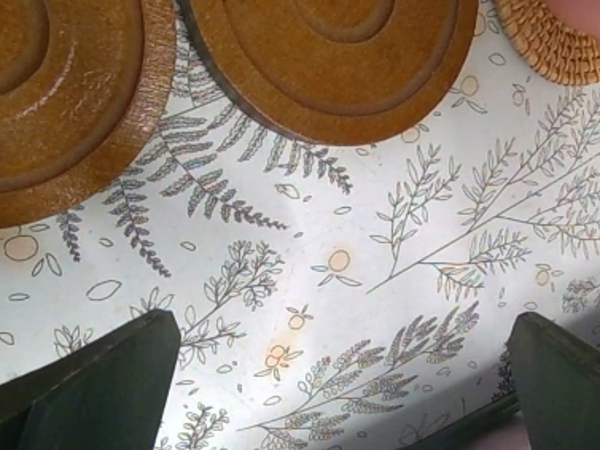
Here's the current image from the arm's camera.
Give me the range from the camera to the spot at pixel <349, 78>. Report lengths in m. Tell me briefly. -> The distance from the camera to the spot at pixel <349, 78> is 0.213 meters.
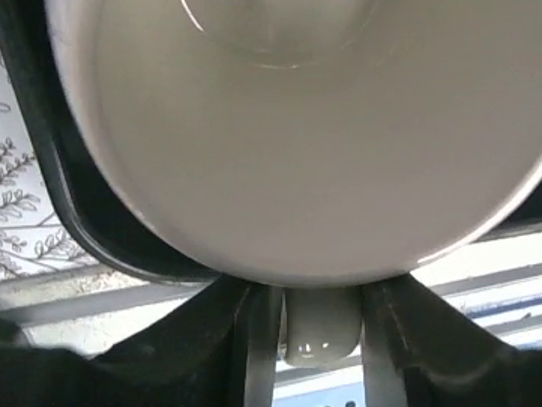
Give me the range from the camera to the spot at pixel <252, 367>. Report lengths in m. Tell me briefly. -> The distance from the camera to the spot at pixel <252, 367> is 0.096 meters.
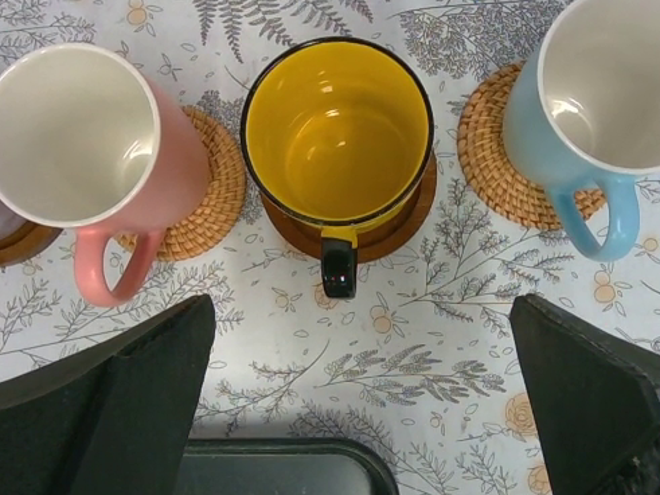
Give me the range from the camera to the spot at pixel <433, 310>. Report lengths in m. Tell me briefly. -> The distance from the camera to the spot at pixel <433, 310> is 0.323 meters.
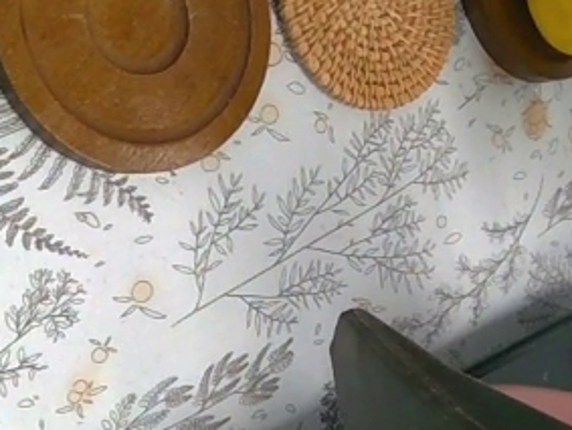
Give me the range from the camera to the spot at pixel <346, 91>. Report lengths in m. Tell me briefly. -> The distance from the camera to the spot at pixel <346, 91> is 0.331 meters.
